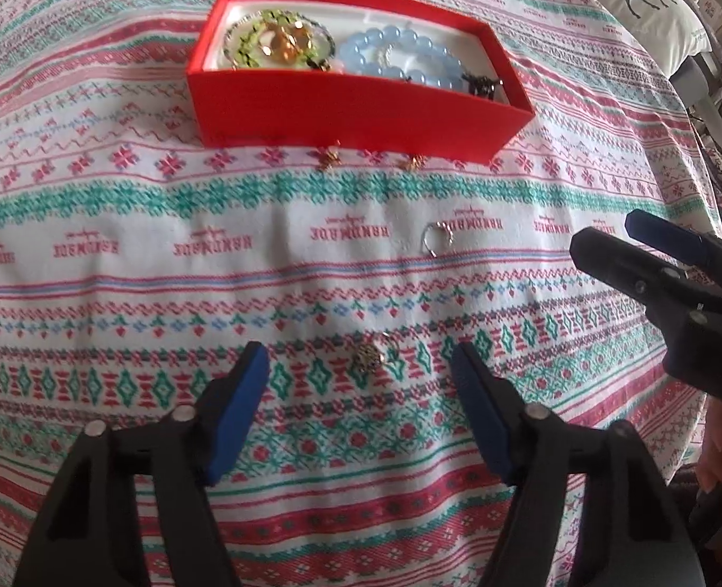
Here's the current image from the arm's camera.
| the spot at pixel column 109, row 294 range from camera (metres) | 0.116 |
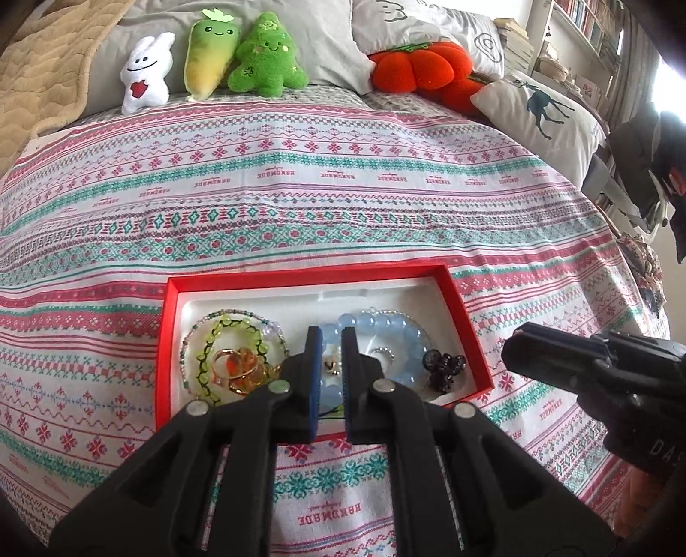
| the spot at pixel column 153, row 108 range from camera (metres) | 0.347 |
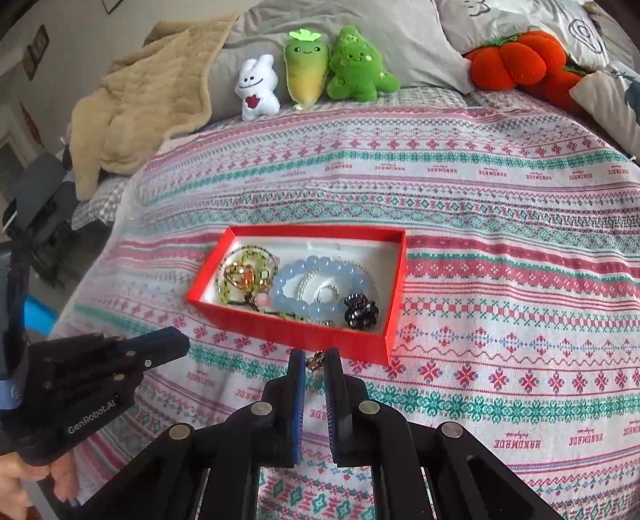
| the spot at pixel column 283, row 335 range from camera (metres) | 0.200 |
